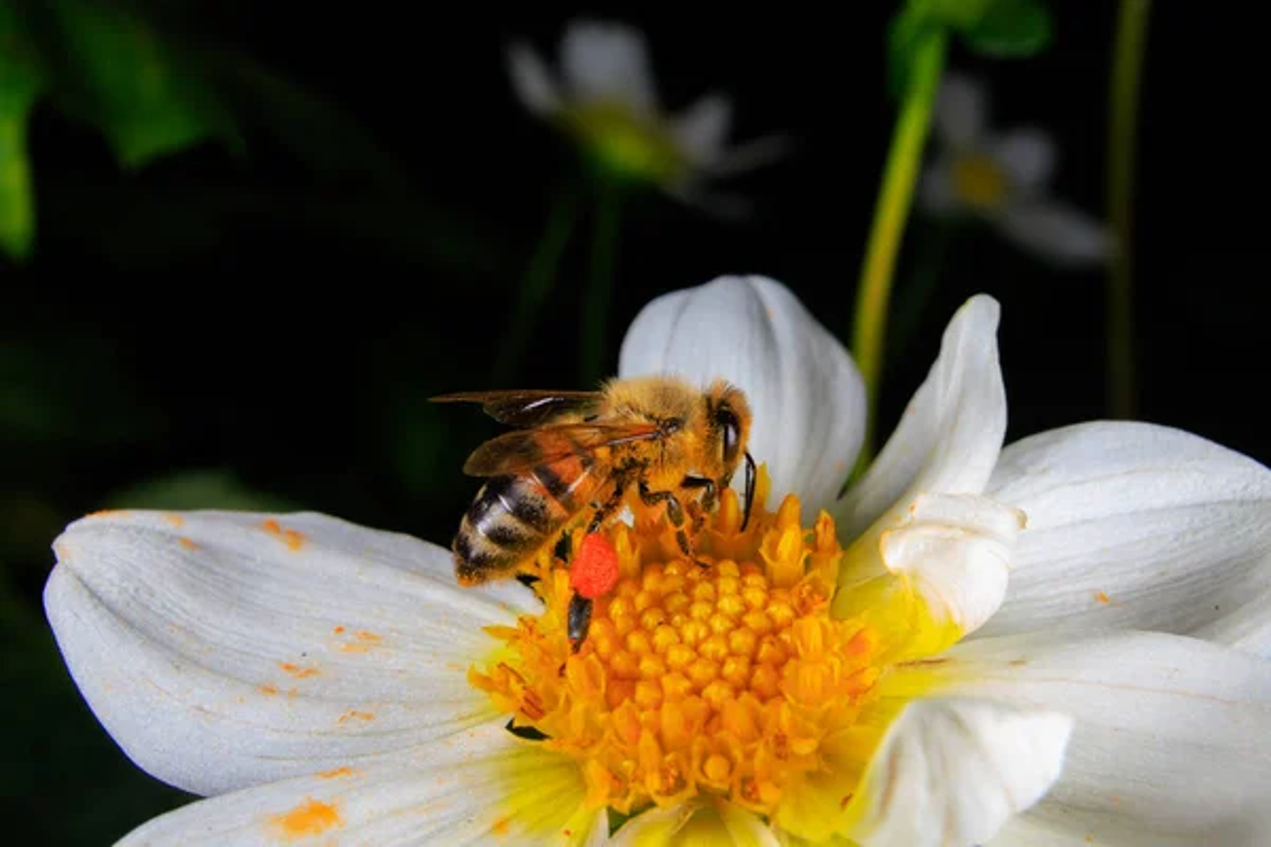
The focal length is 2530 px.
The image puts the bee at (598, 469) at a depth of 10 centimetres.
